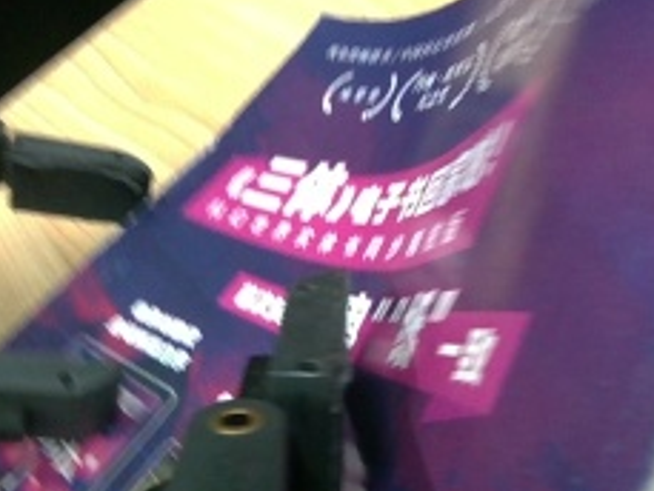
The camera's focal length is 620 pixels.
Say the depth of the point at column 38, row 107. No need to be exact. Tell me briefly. 32 cm from the camera.
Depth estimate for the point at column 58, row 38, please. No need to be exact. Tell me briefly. 123 cm or so.
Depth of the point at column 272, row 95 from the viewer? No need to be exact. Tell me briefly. Around 20 cm.
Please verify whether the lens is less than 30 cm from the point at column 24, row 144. yep
